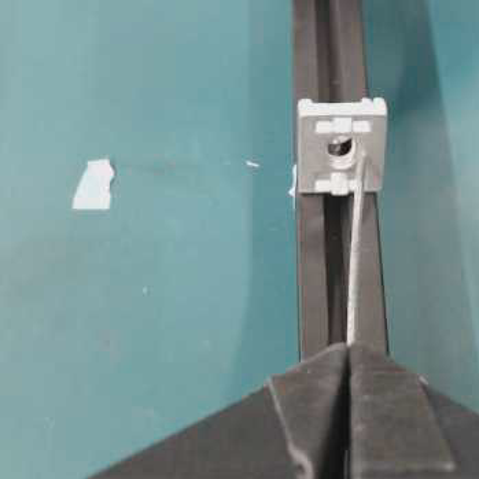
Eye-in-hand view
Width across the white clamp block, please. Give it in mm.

20

